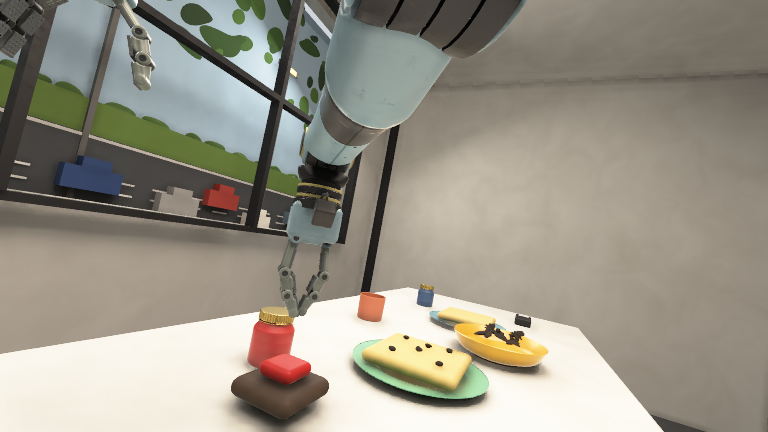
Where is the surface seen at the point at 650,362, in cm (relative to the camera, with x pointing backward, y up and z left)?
(-271.3, -123.3, -224.3)

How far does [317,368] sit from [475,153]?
3303 millimetres

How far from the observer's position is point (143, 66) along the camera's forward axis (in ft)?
1.207

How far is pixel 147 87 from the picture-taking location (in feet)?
1.237

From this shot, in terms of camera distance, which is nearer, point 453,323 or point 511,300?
point 453,323

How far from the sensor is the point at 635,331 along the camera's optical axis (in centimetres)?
278.3

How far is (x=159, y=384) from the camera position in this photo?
484mm

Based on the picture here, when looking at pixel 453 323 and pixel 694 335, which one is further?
pixel 694 335

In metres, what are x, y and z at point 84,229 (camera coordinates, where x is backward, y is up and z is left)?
(-1.464, -0.061, 1.360)

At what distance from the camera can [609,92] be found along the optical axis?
3128 mm

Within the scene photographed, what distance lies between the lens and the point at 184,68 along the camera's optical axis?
6.680 feet

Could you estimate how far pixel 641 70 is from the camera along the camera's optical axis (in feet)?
9.602

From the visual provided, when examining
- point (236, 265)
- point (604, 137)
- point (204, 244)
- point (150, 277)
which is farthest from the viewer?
point (604, 137)

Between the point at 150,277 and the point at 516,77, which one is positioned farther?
the point at 516,77

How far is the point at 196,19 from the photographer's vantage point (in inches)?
81.15

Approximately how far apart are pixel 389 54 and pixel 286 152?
292.6 cm

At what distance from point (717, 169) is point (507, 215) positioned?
169.9 cm

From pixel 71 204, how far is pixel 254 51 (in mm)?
1723

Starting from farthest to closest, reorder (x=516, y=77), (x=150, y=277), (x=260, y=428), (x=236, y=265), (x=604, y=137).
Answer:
(x=516, y=77) → (x=604, y=137) → (x=236, y=265) → (x=150, y=277) → (x=260, y=428)

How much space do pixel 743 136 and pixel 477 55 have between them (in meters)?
2.313

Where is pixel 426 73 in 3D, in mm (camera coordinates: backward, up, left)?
(-206, 91, -27)

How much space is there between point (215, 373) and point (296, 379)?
0.179 meters

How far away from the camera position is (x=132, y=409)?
416 mm
